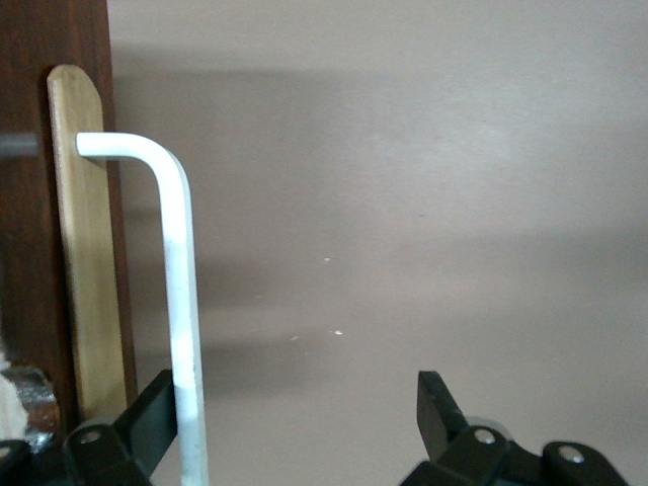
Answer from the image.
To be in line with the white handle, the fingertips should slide 64 millimeters to the left.
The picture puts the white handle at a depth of 130 millimeters.
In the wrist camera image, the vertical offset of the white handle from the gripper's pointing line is 99 millimeters up.
